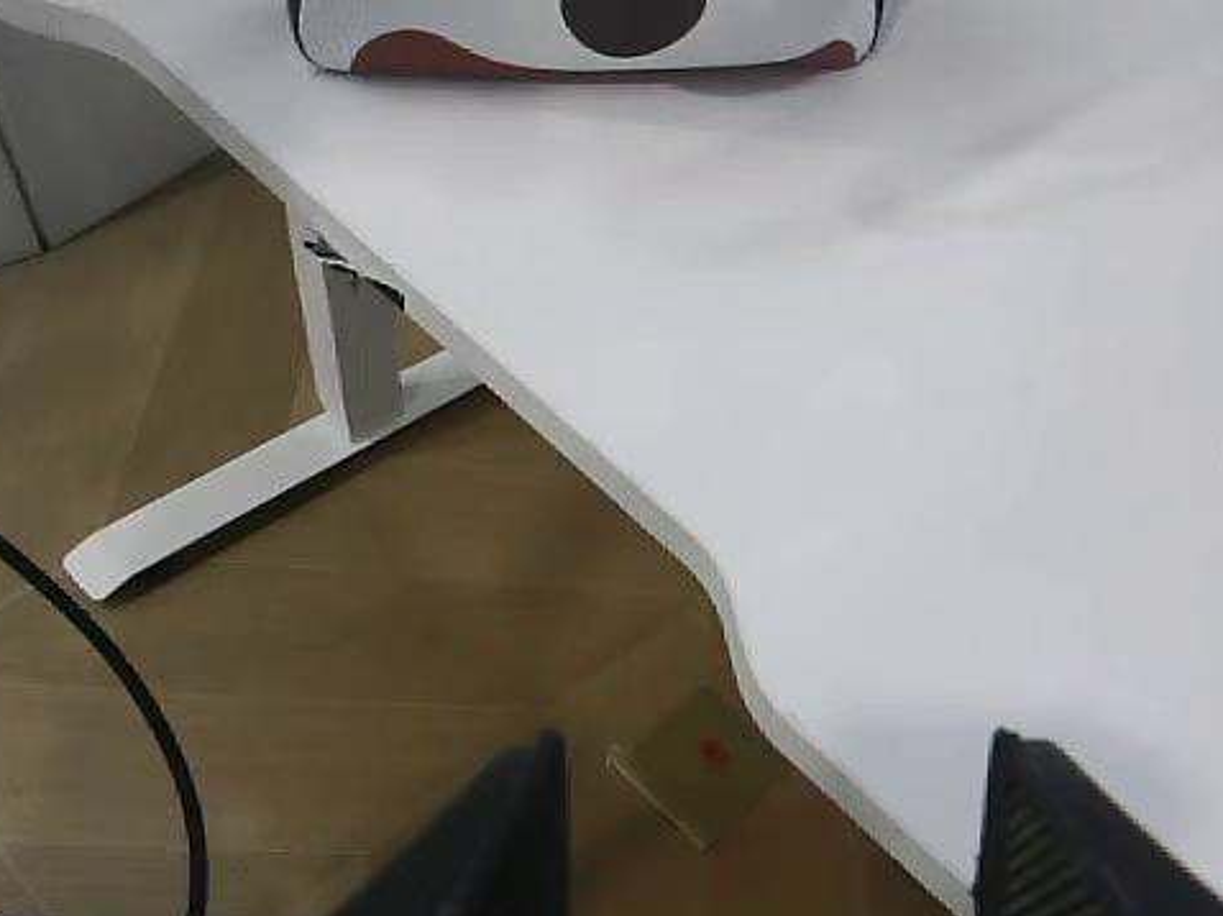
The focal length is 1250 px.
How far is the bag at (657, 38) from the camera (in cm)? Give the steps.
True span ~ 23.0 cm
Opposite edges: (295, 38), (873, 38)
Span in the image = 873 - 295 = 578 px
Depth = focal length * true span / span in the image = 1250 * 23.0 / 578 = 49.7 cm
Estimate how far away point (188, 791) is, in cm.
113.2
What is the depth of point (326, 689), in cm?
124.3
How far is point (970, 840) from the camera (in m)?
0.34
